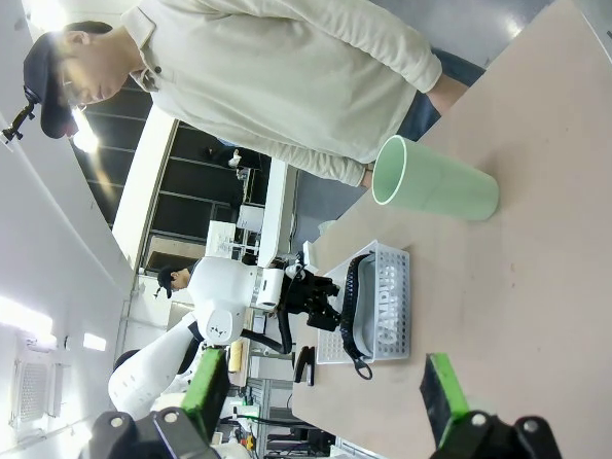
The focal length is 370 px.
Q1. Is the cup at column 436, row 181 less than 0.3 m away from where the picture was taken?
A: No B: Yes
A1. A

Q2. what depth is point column 96, row 364 at
A: 7.67 m B: 11.03 m C: 5.33 m D: 3.71 m
A2. D

Q3. Give the depth of point column 141, row 319 relative to the camera.
A: 2.49 m B: 5.09 m C: 10.39 m D: 1.22 m
A3. B

